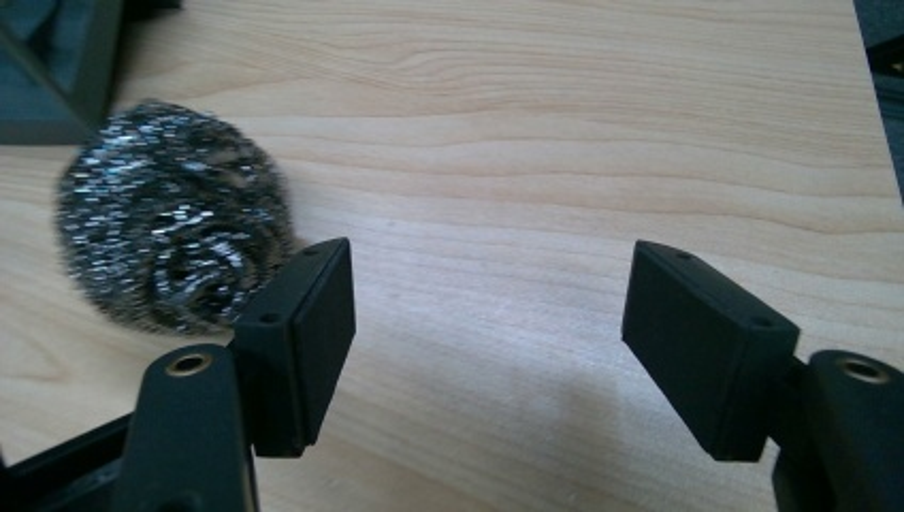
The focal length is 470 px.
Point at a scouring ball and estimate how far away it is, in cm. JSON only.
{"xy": [173, 225], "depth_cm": 10.6}
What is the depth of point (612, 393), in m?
0.125
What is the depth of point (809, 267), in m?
0.139
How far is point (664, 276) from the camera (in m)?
0.086
